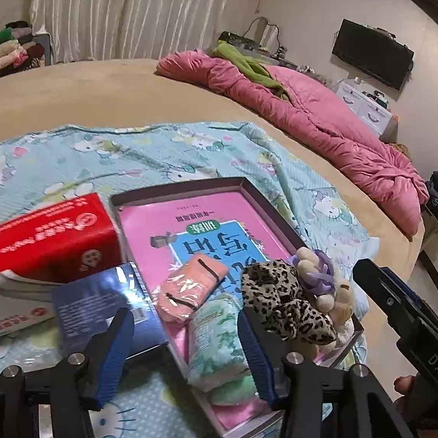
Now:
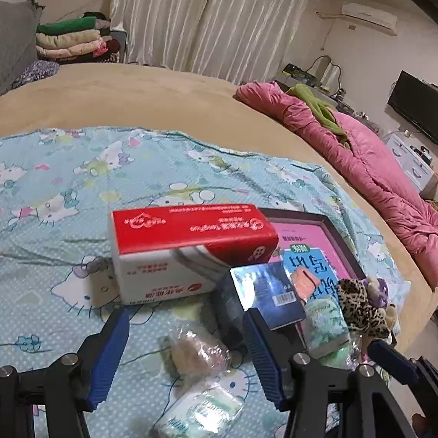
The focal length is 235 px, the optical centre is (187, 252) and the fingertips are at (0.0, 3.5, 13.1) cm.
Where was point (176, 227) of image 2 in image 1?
out of view
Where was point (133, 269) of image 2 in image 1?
out of view
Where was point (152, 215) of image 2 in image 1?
out of view
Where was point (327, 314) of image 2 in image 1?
[215, 327]
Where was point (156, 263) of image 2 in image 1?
out of view
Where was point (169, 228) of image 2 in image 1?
out of view
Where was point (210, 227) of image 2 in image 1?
[24, 242]
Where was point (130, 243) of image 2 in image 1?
out of view
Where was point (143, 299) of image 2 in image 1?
out of view
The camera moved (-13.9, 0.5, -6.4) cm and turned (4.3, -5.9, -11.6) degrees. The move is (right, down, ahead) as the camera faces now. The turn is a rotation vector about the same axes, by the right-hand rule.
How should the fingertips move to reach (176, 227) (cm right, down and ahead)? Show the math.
Match in image 1: out of view, so can't triangulate
Depth by eye ≈ 23.0 cm
Right of the camera = (x - centre x) · depth / focal length = (176 - 187) · 23.0 / 235 = -1.1 cm
Down from the camera = (y - centre y) · depth / focal length = (227 - 252) · 23.0 / 235 = -2.4 cm
Offset = (right, down, depth) - fingertips = (-1.1, -2.4, 23.0) - (0.0, 3.5, 13.1) = (-1.1, -5.9, 9.9) cm
Between the fingers? no
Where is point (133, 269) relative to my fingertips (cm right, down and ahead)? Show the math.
Match in image 1: out of view, so can't triangulate
Depth by eye ≈ 20.6 cm
Right of the camera ≈ -4.9 cm
Down from the camera ≈ 1.6 cm
Offset = (right, down, depth) - fingertips = (-4.9, 1.6, 20.6) - (0.0, 3.5, 13.1) = (-4.9, -1.9, 7.5) cm
Between the fingers? no
